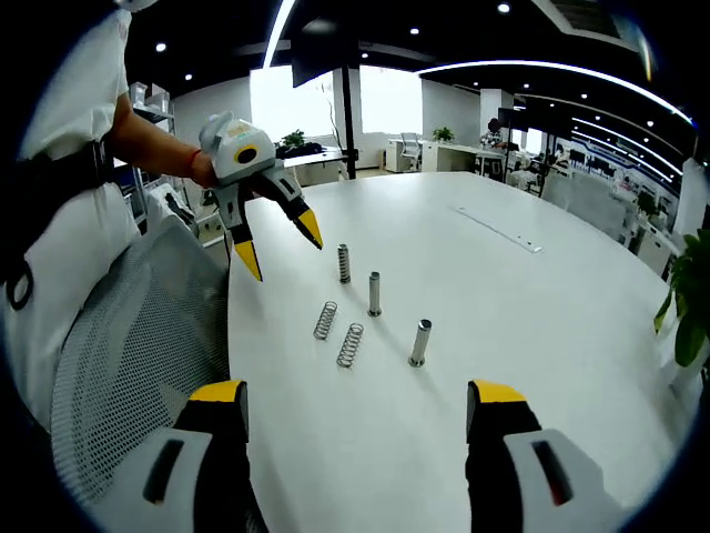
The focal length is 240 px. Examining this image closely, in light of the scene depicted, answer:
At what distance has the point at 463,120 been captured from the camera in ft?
15.89

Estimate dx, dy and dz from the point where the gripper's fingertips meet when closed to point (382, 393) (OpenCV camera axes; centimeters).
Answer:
(1.8, 5.0, 7.5)

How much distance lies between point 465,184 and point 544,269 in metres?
0.64

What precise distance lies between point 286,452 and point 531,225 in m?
0.72

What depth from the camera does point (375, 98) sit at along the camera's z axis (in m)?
4.06

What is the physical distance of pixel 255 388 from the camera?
203 millimetres

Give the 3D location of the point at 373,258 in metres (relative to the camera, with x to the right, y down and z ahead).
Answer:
(0.024, -0.029, 0.402)

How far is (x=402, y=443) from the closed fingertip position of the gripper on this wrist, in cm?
9.2

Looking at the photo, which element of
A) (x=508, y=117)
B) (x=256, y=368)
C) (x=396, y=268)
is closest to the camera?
(x=256, y=368)

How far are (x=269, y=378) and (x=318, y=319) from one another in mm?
97

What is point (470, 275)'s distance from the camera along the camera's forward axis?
347mm

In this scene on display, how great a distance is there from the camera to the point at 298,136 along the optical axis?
278.7 centimetres

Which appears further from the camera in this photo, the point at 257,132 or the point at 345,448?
the point at 257,132

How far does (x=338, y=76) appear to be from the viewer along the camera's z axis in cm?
342.0

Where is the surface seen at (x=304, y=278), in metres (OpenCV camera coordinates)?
(-0.086, 0.005, 0.359)

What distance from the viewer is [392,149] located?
449.3 centimetres

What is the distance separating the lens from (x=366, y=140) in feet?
14.99

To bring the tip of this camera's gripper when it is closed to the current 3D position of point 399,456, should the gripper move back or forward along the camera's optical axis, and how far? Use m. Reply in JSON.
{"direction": "forward", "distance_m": 0.022}

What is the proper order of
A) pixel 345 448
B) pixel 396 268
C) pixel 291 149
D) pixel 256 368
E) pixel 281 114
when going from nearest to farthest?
pixel 345 448
pixel 256 368
pixel 396 268
pixel 291 149
pixel 281 114

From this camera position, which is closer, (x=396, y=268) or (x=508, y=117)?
(x=396, y=268)

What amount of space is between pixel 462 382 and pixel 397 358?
74mm

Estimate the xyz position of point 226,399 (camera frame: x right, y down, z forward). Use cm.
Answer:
(-5.9, 5.5, 8.1)

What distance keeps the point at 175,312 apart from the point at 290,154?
2.37 metres

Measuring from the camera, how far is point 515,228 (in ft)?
1.66

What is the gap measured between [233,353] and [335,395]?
13.4 centimetres

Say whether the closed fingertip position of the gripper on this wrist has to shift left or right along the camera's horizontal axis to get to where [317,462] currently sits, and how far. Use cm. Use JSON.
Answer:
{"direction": "left", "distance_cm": 3.8}

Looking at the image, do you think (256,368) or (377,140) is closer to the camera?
(256,368)
